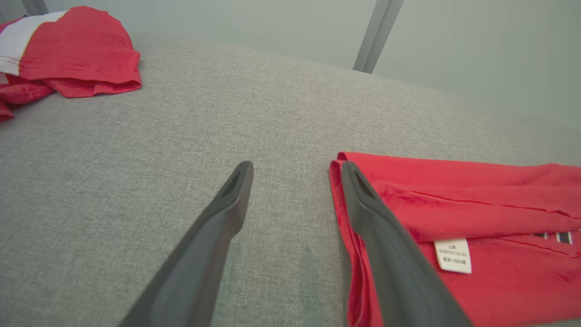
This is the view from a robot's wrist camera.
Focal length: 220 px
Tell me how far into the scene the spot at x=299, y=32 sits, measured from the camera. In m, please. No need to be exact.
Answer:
0.64
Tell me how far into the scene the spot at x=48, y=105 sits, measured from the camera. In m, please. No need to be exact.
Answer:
0.20
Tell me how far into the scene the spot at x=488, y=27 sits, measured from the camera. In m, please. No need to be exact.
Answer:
0.59
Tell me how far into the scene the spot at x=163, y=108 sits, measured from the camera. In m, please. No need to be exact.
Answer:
0.22
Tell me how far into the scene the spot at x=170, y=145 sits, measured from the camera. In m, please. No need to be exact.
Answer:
0.19
